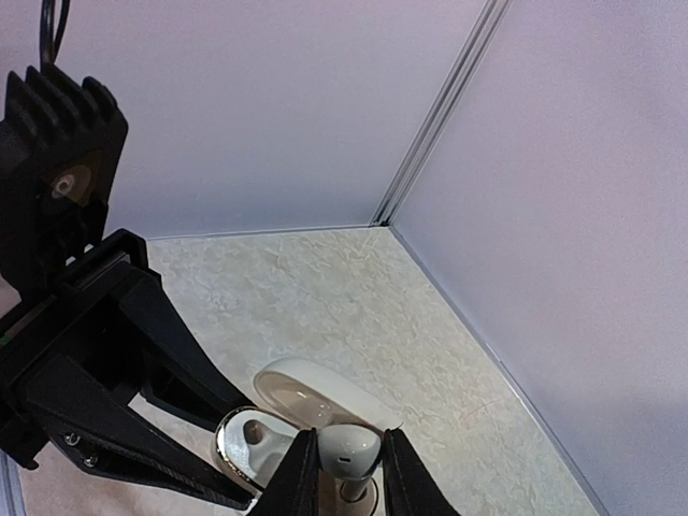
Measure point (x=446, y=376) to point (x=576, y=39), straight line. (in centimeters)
59.2 cm
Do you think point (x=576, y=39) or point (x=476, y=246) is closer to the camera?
Point (x=576, y=39)
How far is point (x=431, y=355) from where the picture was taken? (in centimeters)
56.3 cm
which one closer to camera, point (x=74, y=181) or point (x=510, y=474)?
Point (x=74, y=181)
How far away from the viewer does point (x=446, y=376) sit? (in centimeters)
53.9 cm
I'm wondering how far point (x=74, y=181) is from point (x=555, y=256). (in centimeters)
62.0 cm
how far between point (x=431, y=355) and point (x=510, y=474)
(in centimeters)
23.1 cm
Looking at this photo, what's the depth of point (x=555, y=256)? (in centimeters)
53.5 cm
